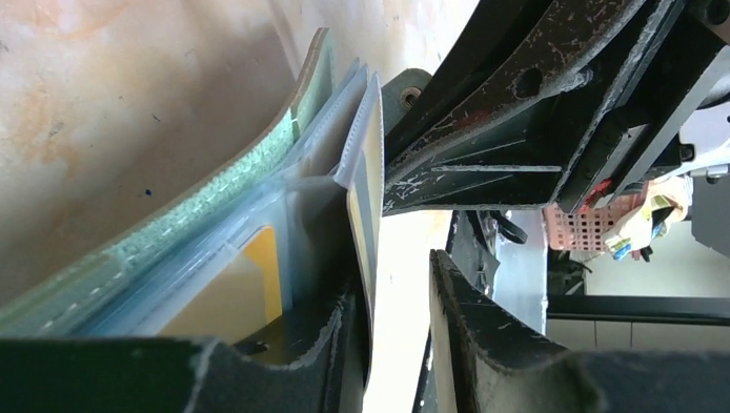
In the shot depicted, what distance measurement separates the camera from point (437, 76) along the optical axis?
151 millimetres

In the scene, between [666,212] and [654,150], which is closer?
[654,150]

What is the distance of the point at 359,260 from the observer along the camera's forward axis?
0.109 m

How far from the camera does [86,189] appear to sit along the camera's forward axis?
90 mm

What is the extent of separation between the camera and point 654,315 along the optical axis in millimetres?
3690

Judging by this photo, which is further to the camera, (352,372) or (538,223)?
(538,223)

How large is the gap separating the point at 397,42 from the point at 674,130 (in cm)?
14.3

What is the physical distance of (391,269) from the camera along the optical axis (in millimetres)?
219

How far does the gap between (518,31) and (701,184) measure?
111.5 cm

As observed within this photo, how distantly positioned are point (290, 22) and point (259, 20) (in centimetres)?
1.7

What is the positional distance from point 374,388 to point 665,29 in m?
0.169

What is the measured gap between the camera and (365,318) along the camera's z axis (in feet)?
0.389

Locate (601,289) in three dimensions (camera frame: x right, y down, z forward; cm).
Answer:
(224.2, 79.0, 415.1)

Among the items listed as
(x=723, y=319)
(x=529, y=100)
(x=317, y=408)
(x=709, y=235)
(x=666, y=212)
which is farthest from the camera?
(x=723, y=319)

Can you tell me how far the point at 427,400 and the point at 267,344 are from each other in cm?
20.2

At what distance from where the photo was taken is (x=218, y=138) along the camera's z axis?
12.1 cm

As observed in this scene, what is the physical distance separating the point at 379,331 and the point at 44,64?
0.159 m

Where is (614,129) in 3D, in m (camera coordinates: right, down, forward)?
(0.079, -0.024, 0.137)

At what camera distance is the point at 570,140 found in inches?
5.88

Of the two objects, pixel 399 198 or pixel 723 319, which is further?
pixel 723 319

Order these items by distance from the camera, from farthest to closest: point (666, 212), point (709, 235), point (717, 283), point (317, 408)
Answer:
point (717, 283) > point (709, 235) > point (666, 212) > point (317, 408)

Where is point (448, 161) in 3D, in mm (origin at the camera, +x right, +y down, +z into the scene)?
(29, -16, 157)

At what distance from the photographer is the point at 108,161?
0.309ft
